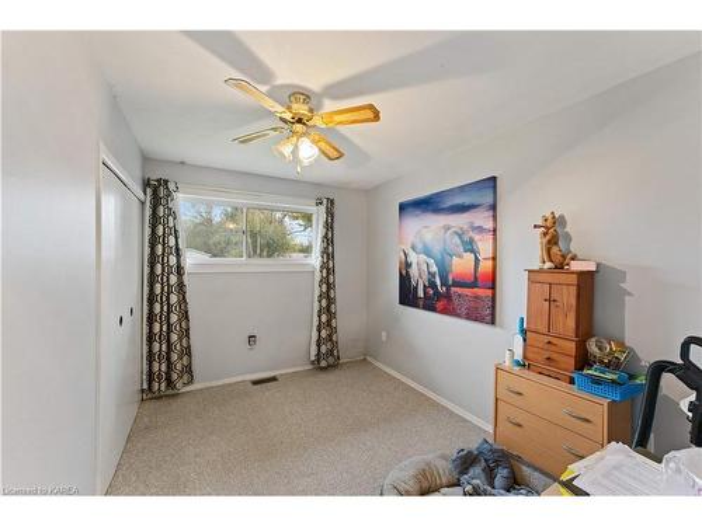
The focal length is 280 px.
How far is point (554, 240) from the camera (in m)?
1.784
